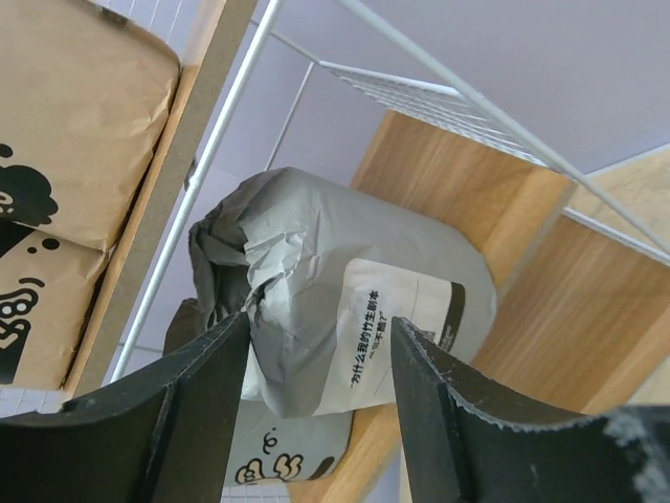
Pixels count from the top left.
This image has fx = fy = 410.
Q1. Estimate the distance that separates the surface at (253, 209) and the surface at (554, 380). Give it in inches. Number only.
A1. 14.5

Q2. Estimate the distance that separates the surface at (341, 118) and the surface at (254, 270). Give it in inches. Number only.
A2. 12.4

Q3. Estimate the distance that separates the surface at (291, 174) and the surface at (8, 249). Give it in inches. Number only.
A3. 6.0

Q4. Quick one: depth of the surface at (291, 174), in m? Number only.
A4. 0.177

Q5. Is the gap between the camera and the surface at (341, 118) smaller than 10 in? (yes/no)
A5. No.

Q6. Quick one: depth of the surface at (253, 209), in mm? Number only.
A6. 170

